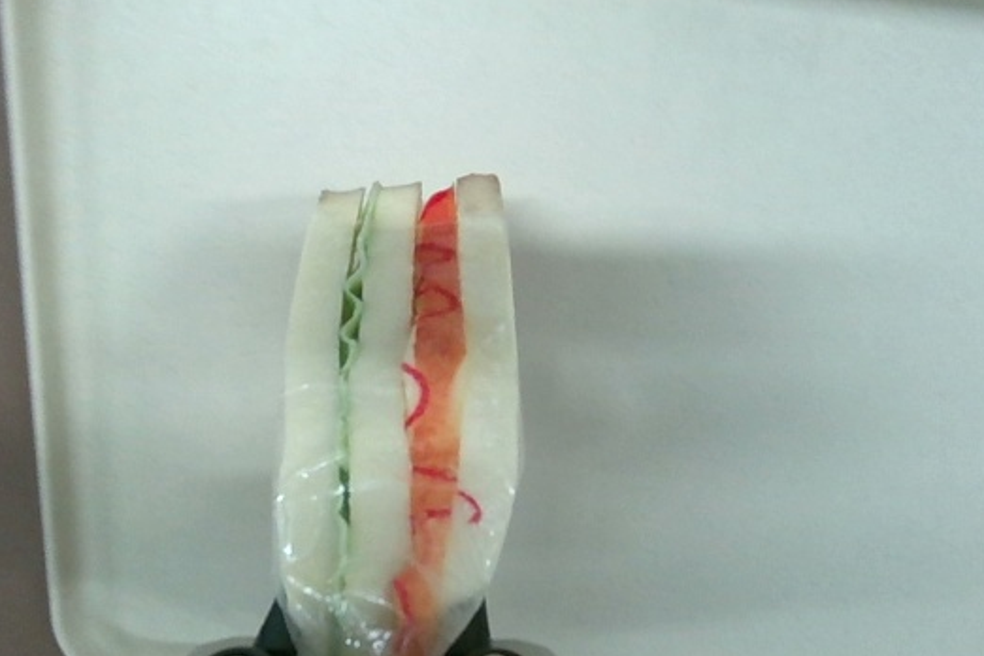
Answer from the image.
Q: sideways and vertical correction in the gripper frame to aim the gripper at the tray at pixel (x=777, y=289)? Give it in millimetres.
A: It's 122 mm right and 66 mm up.
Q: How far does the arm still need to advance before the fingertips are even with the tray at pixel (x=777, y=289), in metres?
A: 0.086 m ahead.
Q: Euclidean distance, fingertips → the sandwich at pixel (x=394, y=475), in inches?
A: Roughly 2.0 in.
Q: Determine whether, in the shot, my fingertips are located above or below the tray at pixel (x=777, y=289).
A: The fingertips appear below the tray at pixel (x=777, y=289) in the shot.
